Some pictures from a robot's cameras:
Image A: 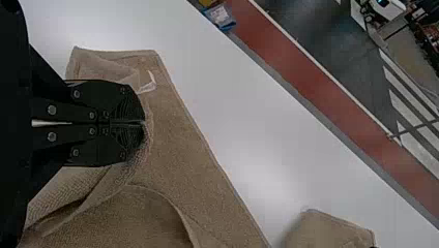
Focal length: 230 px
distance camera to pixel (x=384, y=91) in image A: 3.86 m
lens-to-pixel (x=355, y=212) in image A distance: 0.47 m
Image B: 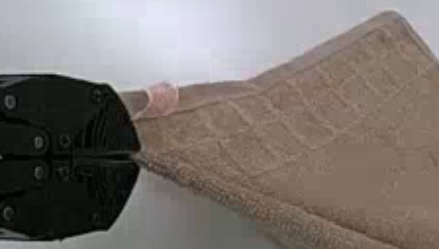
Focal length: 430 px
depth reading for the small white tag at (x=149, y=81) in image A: 0.35 m
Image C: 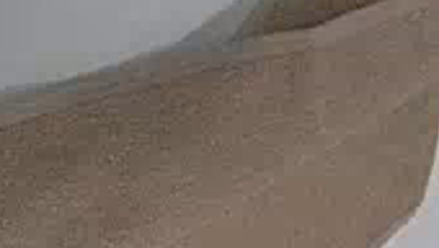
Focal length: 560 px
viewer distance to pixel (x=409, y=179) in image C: 0.36 m
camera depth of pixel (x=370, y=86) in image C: 0.31 m
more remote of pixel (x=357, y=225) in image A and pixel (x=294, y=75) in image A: pixel (x=294, y=75) in image A
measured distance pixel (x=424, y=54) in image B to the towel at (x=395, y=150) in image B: 0.12 m
